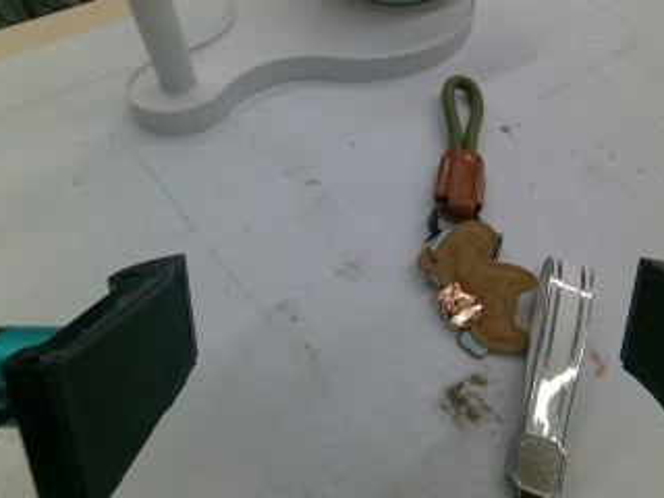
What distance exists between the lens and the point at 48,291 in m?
0.20

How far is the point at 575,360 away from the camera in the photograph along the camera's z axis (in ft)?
0.51

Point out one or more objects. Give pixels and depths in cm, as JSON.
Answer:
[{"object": "tan bear-shaped charm", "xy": [478, 281], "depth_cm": 18.3}, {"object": "shiny metal bar", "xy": [555, 353], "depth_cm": 15.6}]

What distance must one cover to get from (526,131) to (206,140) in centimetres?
17.8

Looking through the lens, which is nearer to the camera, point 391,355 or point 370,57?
point 391,355

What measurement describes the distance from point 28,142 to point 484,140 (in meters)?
0.25

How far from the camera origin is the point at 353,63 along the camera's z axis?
0.887 feet

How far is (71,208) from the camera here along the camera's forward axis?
0.23 metres

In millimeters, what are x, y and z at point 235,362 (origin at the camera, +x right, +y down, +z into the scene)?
(-37, 44, 178)

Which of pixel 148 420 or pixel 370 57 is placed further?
pixel 370 57

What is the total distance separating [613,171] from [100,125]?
282mm

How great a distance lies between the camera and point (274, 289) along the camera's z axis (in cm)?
19.6

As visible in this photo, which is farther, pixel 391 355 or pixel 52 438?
pixel 391 355

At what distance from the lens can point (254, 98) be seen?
0.27 m

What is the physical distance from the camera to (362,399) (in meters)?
0.17

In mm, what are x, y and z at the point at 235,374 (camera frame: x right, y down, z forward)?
(-37, 48, 176)

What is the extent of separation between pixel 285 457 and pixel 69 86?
0.26 metres

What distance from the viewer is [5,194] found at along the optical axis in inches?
9.26
